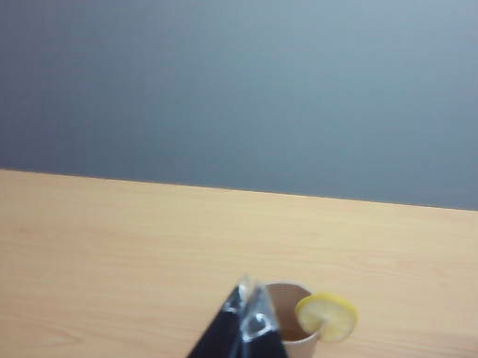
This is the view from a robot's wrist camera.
How far must you still advance to be level with the lemon cup at (293, 325)? Reply in plain English.
208 millimeters in the pointing direction.
Does reaching the lemon cup at (293, 325) mean moving the hand left or right? Reply in plain English.
That's right.
